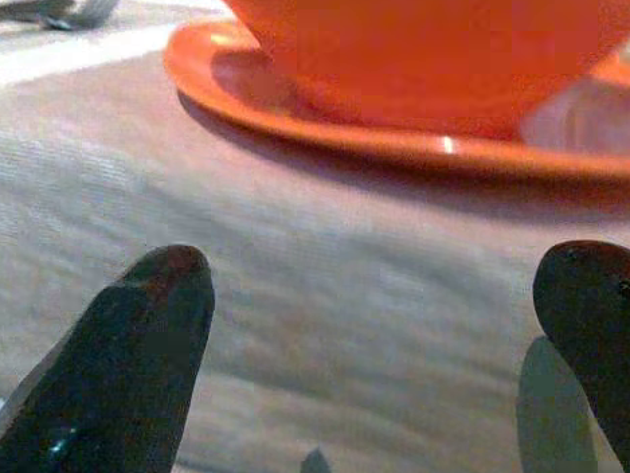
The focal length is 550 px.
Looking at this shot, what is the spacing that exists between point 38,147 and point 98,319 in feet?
0.401

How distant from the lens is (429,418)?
156 mm

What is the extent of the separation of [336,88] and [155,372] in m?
0.137

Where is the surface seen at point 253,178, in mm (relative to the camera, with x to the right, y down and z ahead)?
(-18, -17, 155)

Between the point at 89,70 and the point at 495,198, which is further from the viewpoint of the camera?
the point at 89,70

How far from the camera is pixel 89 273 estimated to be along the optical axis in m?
0.183

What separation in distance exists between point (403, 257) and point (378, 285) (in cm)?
1.1

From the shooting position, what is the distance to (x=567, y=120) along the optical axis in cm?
19.1

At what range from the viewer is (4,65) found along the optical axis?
25.2 centimetres

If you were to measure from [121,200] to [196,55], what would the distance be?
0.098m

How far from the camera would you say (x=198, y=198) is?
6.06 inches

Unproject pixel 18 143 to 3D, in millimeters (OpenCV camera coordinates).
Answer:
(-95, -30, 176)

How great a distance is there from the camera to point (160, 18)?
395 mm

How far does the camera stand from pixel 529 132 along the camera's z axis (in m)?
0.182

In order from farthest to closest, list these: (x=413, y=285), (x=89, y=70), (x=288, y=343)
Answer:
(x=89, y=70), (x=288, y=343), (x=413, y=285)

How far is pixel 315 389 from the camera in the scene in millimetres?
171

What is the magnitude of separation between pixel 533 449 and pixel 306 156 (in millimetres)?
105

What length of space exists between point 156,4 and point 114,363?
0.451m

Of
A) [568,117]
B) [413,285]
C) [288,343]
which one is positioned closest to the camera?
[413,285]

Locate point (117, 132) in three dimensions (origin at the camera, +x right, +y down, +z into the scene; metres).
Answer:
(-0.065, -0.034, 0.180)

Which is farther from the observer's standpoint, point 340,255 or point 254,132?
point 254,132

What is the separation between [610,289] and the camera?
7.8cm

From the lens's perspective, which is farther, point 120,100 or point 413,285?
point 120,100
